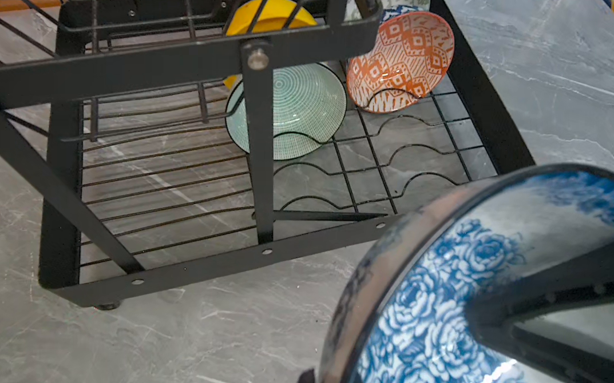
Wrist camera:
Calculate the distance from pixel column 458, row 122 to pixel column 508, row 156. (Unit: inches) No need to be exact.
3 in.
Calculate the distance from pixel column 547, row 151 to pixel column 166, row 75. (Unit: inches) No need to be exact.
18 in.
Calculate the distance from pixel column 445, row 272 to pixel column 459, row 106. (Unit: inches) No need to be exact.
14 in.
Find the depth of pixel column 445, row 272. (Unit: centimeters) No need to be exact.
13 cm.
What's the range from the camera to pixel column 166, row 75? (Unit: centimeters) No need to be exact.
15 cm.
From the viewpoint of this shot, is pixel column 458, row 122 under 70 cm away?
Yes.
